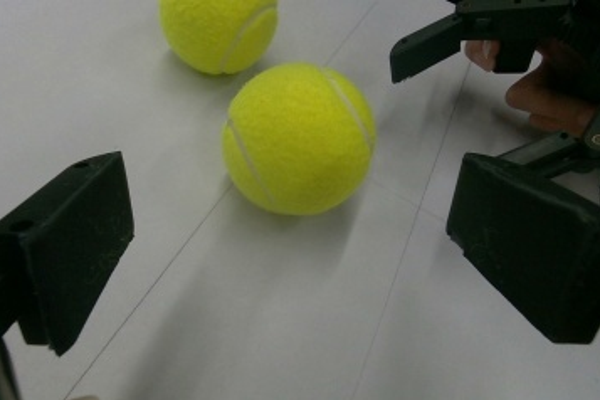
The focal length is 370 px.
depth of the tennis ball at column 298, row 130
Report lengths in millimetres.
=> 134 mm
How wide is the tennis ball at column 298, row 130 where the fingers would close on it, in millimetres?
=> 62 mm
